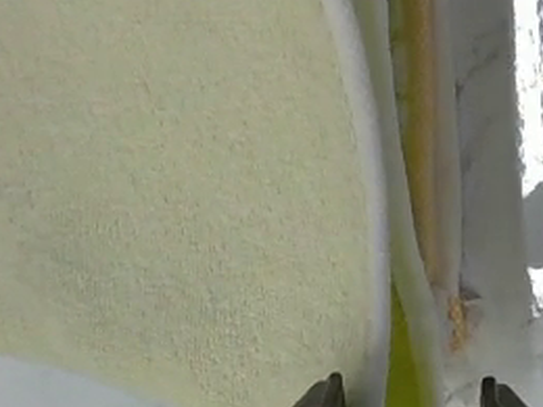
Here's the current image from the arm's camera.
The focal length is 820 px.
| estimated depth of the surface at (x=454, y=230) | 16.3 cm |
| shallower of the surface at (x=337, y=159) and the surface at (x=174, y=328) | the surface at (x=337, y=159) |
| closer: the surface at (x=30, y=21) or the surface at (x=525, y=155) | the surface at (x=525, y=155) |
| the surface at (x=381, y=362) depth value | 14.9 cm |
